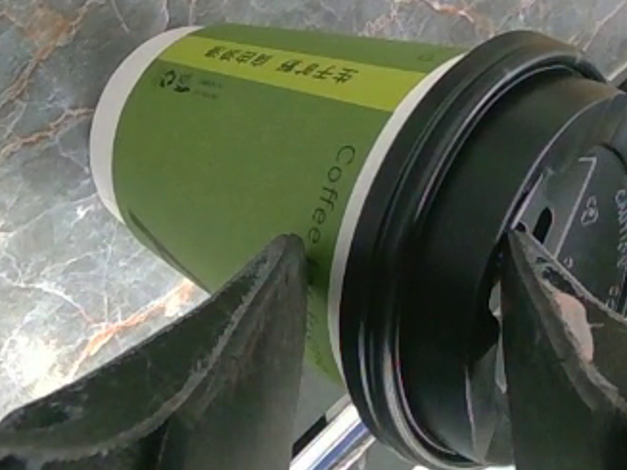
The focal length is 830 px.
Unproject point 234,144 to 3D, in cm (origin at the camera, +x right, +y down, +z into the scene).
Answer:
(-1.5, -1.8, 16.7)

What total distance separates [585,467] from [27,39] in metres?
0.165

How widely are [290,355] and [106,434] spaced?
0.180ft

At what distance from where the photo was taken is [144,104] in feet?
0.636

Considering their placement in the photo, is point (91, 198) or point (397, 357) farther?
point (91, 198)

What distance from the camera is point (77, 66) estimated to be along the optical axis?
20.7cm

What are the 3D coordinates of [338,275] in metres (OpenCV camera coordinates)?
(0.005, 0.006, 0.140)

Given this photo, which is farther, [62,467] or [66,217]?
[66,217]

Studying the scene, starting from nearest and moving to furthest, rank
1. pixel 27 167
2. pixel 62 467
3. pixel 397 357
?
pixel 62 467 → pixel 397 357 → pixel 27 167

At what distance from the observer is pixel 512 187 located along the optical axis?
5.17 inches

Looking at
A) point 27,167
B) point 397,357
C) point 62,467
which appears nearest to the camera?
point 62,467

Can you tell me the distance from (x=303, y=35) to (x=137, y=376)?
0.374ft

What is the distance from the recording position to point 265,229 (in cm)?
15.7

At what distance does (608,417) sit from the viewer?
0.070 m

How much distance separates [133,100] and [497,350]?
0.348 feet

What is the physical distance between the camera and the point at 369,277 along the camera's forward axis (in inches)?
5.37

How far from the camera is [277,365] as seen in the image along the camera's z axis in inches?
4.53

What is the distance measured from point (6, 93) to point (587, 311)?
0.147 m

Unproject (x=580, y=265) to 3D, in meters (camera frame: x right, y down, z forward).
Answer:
(0.052, 0.006, 0.159)

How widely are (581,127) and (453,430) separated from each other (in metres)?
0.057

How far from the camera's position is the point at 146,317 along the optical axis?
0.252 metres

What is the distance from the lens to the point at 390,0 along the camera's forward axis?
28.2 cm
